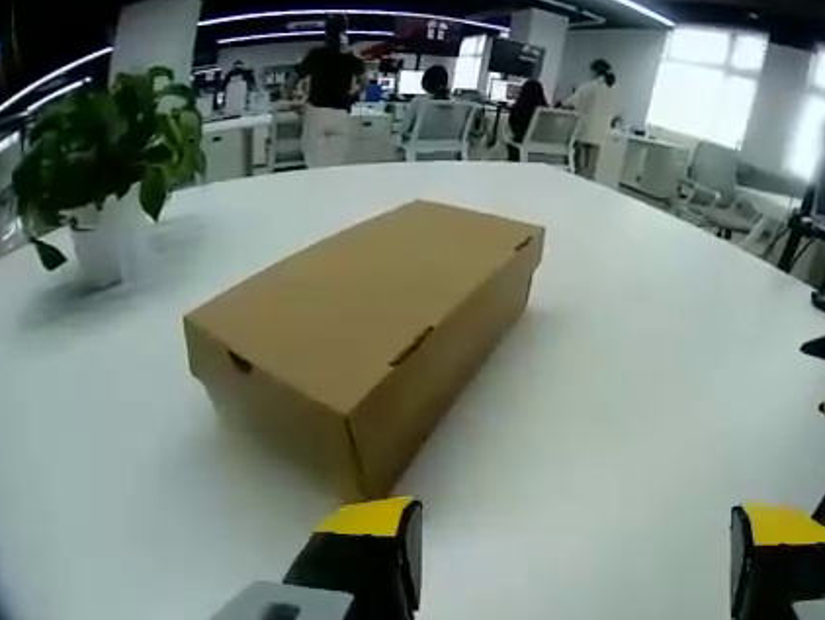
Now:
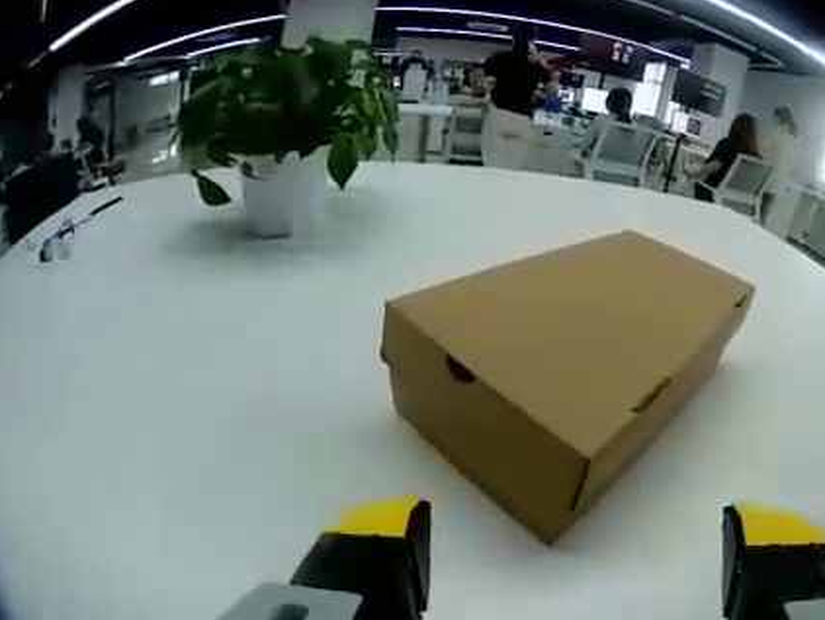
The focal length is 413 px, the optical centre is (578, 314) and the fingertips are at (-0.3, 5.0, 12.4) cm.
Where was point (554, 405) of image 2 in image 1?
[318, 373]
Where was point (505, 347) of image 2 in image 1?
[282, 331]
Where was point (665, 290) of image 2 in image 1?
[442, 247]
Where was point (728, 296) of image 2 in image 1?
[509, 241]
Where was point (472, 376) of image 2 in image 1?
[249, 365]
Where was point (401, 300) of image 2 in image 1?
[196, 311]
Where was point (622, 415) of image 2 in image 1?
[382, 370]
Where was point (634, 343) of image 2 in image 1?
[401, 302]
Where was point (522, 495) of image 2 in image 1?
[330, 462]
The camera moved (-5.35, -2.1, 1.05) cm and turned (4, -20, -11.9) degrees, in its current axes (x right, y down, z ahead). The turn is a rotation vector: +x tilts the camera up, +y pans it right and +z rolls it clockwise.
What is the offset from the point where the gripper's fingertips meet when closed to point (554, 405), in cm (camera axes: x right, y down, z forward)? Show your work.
Match in image 1: (318, 373)
Lens distortion: too large to triangulate
Estimated depth: about 18.9 cm
Right of the camera = (x - centre x) * depth / focal length = (554 - 578) * 18.9 / 413 = -1.1 cm
Down from the camera = (y - centre y) * depth / focal length = (405 - 314) * 18.9 / 413 = 4.2 cm
From the fingertips = (right, down, depth) - fingertips = (-1.1, 4.2, 18.9) - (-0.3, 5.0, 12.4) = (-0.8, -0.8, 6.5) cm
If I closed now, would that point be between the fingertips? no
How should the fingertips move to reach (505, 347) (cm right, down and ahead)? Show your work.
Match in image 1: (282, 331)
Lens distortion: too large to triangulate
Estimated depth: about 22.1 cm
Right of the camera = (x - centre x) * depth / focal length = (505 - 578) * 22.1 / 413 = -3.9 cm
Down from the camera = (y - centre y) * depth / focal length = (347 - 314) * 22.1 / 413 = 1.8 cm
From the fingertips = (right, down, depth) - fingertips = (-3.9, 1.8, 22.1) - (-0.3, 5.0, 12.4) = (-3.6, -3.2, 9.7) cm
If I closed now, would that point be between the fingertips? no
